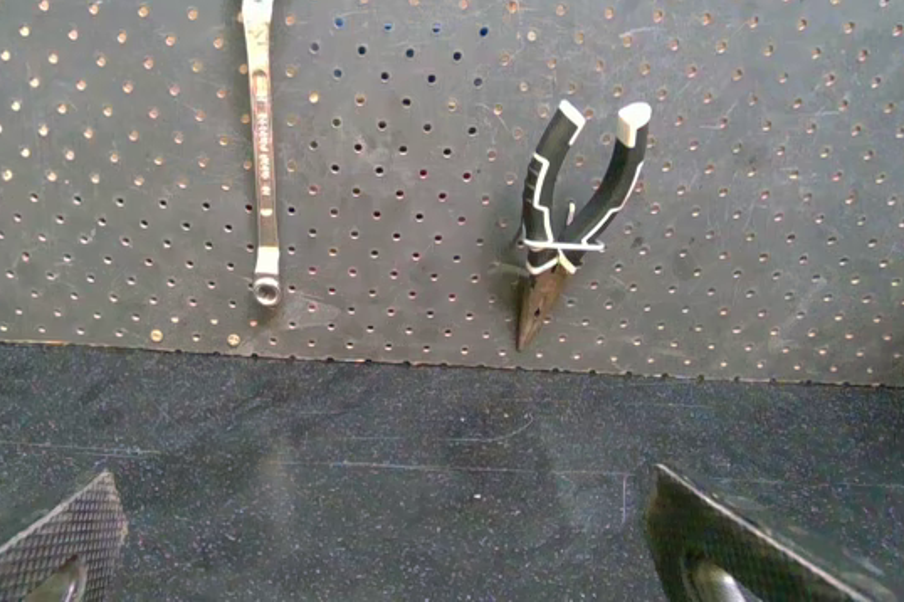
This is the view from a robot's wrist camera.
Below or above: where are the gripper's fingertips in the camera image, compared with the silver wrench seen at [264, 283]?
below
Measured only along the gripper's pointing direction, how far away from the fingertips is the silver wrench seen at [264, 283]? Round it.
23 centimetres
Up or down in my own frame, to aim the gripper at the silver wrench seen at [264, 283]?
down
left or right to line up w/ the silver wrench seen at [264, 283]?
left
